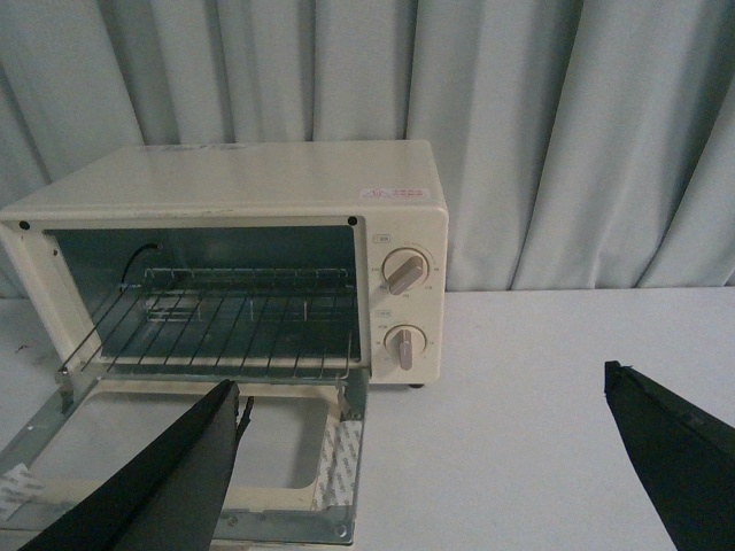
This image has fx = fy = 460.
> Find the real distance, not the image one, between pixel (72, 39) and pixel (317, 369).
approximately 38.8 cm
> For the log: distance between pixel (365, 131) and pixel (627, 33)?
approximately 25.0 cm
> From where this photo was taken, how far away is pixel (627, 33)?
approximately 40.2 cm
